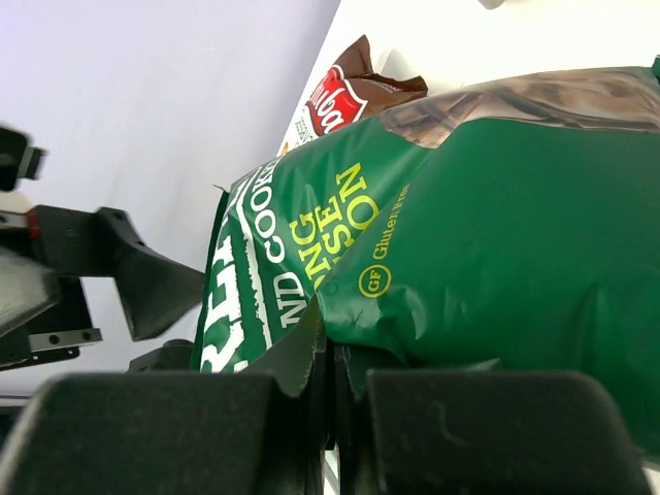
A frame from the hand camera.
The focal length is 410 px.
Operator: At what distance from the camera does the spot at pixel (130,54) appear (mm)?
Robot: 540 mm.
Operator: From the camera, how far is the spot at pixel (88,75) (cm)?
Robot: 52.8 cm.
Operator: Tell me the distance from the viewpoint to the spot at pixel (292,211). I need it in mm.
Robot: 155 mm.
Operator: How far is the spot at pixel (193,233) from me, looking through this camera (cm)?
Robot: 66.9 cm.
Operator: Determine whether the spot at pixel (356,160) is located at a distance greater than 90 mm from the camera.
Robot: Yes.
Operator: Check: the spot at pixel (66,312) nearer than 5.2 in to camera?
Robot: No.
